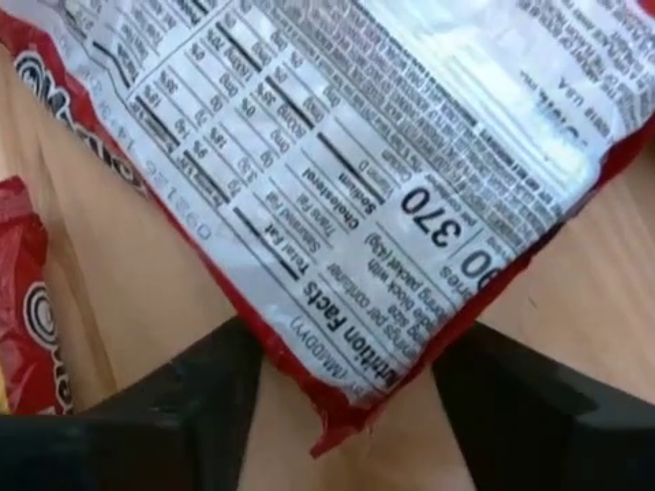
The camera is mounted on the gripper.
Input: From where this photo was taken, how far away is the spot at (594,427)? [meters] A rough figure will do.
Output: 0.06
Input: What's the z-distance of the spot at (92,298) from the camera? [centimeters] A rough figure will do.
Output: 8
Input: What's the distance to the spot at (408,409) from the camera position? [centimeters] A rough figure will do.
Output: 9
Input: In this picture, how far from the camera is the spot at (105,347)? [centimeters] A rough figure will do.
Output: 8
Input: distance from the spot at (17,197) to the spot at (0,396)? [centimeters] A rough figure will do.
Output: 4
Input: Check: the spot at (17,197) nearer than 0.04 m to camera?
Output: no
